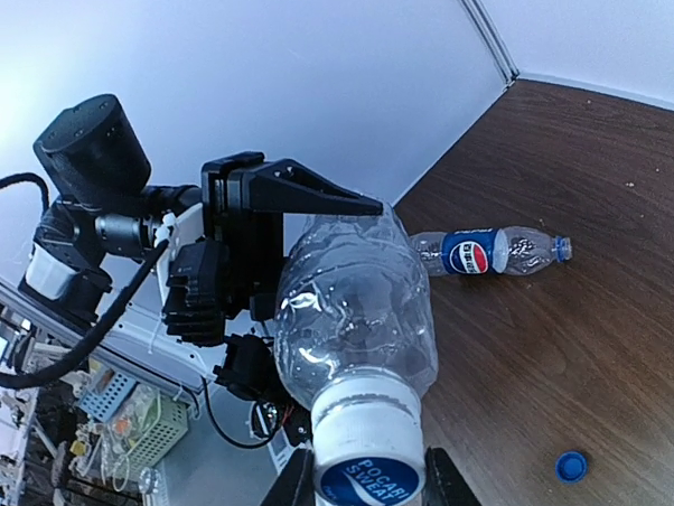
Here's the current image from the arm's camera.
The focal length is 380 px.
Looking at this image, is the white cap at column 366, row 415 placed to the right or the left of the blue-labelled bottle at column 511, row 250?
left

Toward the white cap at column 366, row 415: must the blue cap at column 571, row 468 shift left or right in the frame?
left

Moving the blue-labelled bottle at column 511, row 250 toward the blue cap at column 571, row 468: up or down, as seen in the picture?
down

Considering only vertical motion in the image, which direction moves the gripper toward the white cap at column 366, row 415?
up

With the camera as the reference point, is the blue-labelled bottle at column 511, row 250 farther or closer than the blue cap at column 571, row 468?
farther

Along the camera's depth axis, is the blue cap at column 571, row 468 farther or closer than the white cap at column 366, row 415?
farther

